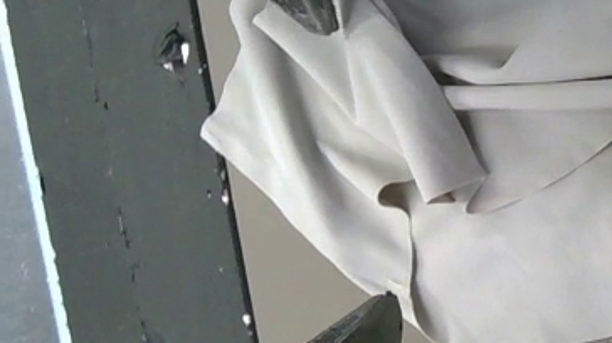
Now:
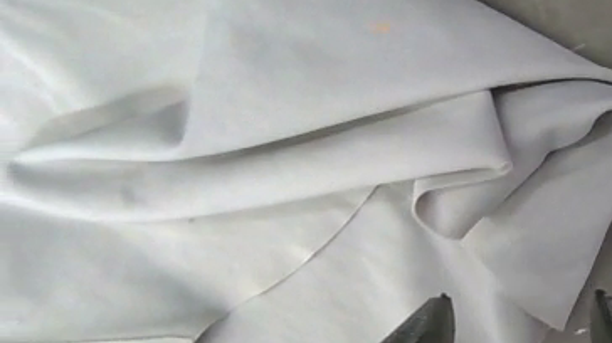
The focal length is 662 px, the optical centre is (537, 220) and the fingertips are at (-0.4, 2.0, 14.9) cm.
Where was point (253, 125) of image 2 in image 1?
[557, 62]
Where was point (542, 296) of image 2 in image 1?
out of view
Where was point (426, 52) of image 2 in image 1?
out of view
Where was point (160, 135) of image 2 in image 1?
[491, 63]
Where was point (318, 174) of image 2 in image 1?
[591, 95]
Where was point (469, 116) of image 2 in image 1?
out of view
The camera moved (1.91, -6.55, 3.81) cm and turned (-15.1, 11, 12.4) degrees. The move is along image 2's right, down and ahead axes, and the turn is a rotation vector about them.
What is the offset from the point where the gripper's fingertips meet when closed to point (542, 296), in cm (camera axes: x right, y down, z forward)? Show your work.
Same point in image 1: out of view, so can't triangulate
Depth ≈ 16.0 cm
Right of the camera = (x − centre x) × depth ÷ focal length = (542 − 537) × 16.0 ÷ 662 = 0.1 cm
Down from the camera = (y − centre y) × depth ÷ focal length = (296 − 220) × 16.0 ÷ 662 = 1.8 cm
Offset = (right, down, depth) − fingertips = (0.1, 1.8, 16.0) − (-0.4, 2.0, 14.9) = (0.5, -0.2, 1.1) cm
Between the fingers? maybe
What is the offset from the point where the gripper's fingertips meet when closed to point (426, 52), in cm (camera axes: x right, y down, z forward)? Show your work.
Same point in image 1: out of view, so can't triangulate
Depth ≈ 14.1 cm
Right of the camera = (x − centre x) × depth ÷ focal length = (426 − 537) × 14.1 ÷ 662 = -2.4 cm
Down from the camera = (y − centre y) × depth ÷ focal length = (52 − 220) × 14.1 ÷ 662 = -3.6 cm
Offset = (right, down, depth) − fingertips = (-2.4, -3.6, 14.1) − (-0.4, 2.0, 14.9) = (-2.0, -5.6, -0.8) cm
Between the fingers? no
